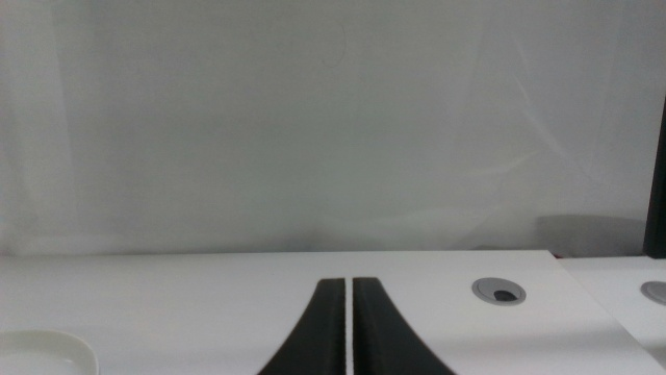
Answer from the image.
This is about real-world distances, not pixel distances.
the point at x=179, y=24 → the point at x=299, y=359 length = 0.513 m.
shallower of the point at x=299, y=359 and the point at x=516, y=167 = The point at x=299, y=359.
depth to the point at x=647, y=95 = 0.612 m.
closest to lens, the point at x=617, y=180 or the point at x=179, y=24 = The point at x=179, y=24.
